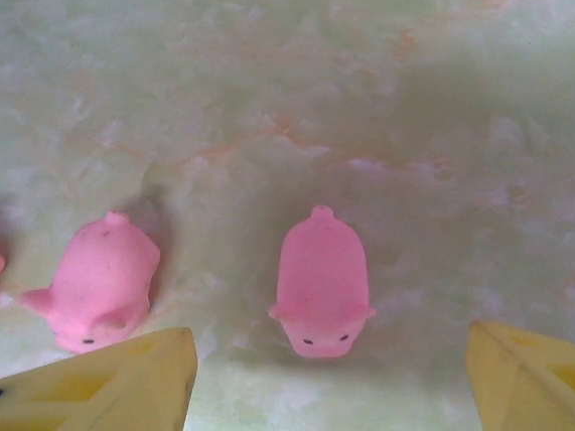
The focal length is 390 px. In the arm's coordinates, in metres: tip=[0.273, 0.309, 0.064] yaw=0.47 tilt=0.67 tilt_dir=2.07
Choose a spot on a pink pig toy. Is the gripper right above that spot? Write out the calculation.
Pink pig toy: at (94, 304)
Spot straight below the gripper: (333, 330)
Error right in the picture ≈ -0.075 m
Error up in the picture ≈ 0.009 m
Picture right, in the arm's axes = (cos(yaw), sin(yaw)) = (cos(0.47), sin(0.47)) = (0.892, 0.453)
Picture up, in the arm's axes = (-sin(yaw), cos(yaw)) = (-0.453, 0.892)
Move = error right × picture right + error up × picture up = -0.075 × (0.892, 0.453) + 0.009 × (-0.453, 0.892) = (-0.071, -0.026) m
Goal = tip + move = (0.273, 0.309) + (-0.071, -0.026) = (0.202, 0.283) m
Distance to move = √((-0.071)² + (-0.026)²) = 0.076 m
Lined up (within 0.02 m)? 0.076 ≥ 0.02, so no
